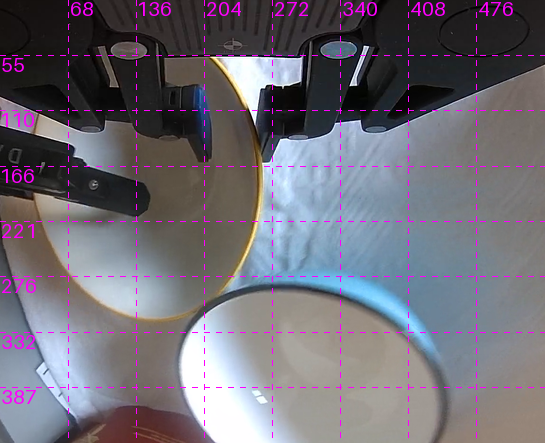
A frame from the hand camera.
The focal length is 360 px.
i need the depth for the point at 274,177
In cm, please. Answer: about 20.5 cm
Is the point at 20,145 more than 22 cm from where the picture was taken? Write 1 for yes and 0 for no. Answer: 0
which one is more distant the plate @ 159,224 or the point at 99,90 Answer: the plate @ 159,224
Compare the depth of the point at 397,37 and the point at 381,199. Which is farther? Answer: the point at 381,199
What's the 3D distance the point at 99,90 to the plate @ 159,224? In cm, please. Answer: about 9.9 cm
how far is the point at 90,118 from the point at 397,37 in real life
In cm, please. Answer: about 7.5 cm
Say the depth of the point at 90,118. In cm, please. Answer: about 8.2 cm
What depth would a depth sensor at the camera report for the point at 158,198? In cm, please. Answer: about 17.4 cm
